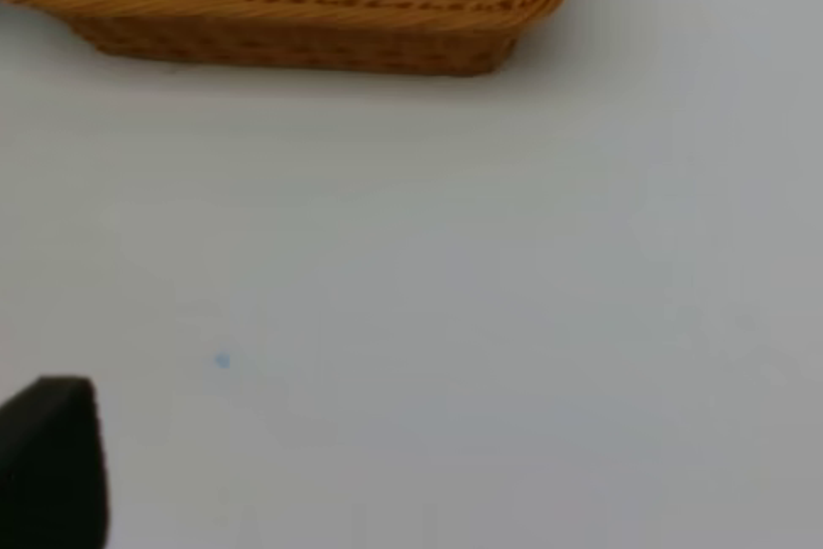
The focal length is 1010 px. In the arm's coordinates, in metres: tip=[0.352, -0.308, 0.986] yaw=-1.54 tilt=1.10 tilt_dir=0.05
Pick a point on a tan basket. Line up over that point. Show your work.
Tan basket: pixel (436, 16)
Going straight down, the gripper lands: below the image
Error right in the image ≈ -0.016 m
Error up in the image ≈ 0.320 m
Image right, in the arm's axes = (cos(yaw), sin(yaw)) = (cos(-1.54), sin(-1.54)) = (0.031, -1.000)
Image up, in the arm's axes = (-sin(yaw), cos(yaw)) = (1.000, 0.031)
Move = error right * image right + error up * image up = -0.016 * (0.031, -1.000) + 0.320 * (1.000, 0.031) = (0.320, 0.026) m
Goal = tip + move = (0.352, -0.308) + (0.320, 0.026) = (0.672, -0.282) m
Distance to move = sqrt(0.320^2 + 0.026^2) = 0.321 m
Lined up already (within 0.02 m)? 0.321 >= 0.02, so no
